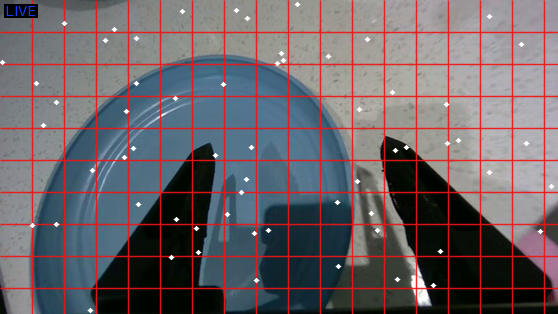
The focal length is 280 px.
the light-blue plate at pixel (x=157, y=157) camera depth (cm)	20.3
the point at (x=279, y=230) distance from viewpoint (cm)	16.8
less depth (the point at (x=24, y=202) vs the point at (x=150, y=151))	point at (x=150, y=151)
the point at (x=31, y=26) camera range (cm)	31.8
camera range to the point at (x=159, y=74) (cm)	20.4
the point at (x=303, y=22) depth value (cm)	22.0
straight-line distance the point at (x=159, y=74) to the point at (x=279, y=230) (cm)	14.0
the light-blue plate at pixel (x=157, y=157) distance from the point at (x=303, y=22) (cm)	15.1
